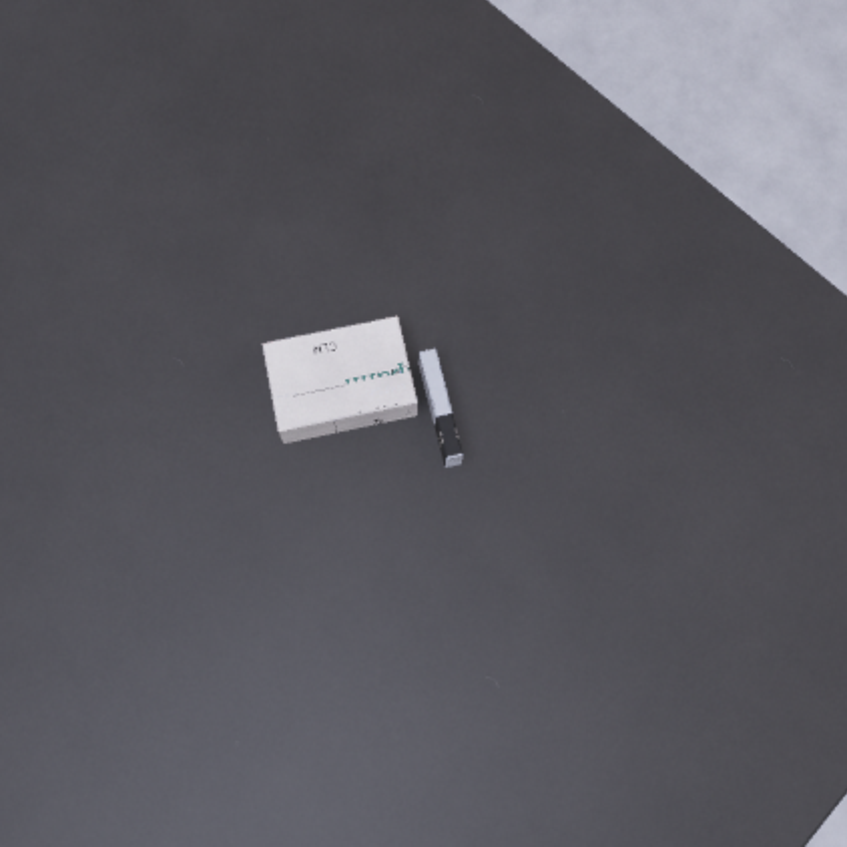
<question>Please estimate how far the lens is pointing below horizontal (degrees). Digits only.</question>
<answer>75</answer>
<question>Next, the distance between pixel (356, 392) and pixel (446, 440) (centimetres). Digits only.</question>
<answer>4.5</answer>
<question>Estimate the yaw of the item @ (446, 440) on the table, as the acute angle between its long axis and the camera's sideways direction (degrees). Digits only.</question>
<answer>76</answer>
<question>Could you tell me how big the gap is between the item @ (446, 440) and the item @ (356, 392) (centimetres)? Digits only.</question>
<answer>0.6</answer>
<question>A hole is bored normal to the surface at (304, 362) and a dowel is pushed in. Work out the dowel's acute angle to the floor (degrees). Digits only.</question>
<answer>90</answer>
